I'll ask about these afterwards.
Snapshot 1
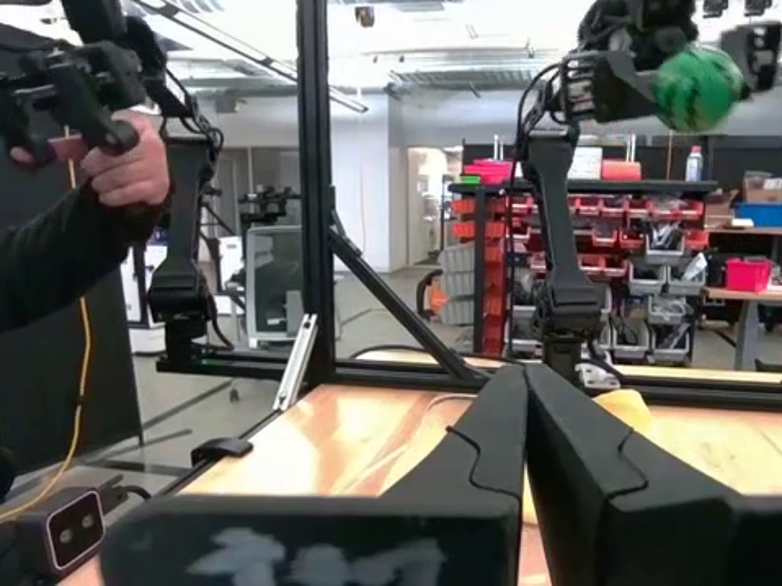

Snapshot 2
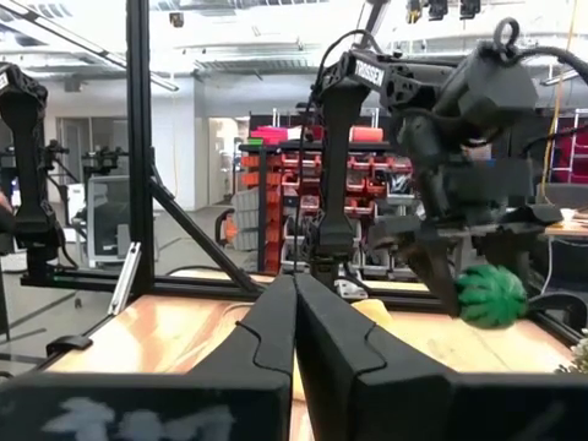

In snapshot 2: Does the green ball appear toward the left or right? right
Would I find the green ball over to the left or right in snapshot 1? right
